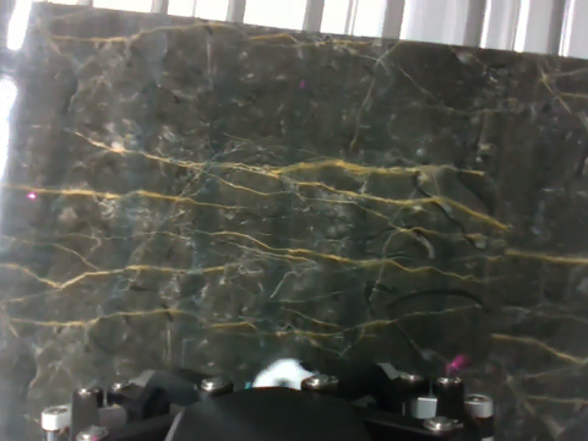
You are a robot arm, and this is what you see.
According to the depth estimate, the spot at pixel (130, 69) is 28.2 centimetres from the camera.
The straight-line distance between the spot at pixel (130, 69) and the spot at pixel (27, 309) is 13.4 centimetres.
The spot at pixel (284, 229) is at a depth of 27.7 centimetres.
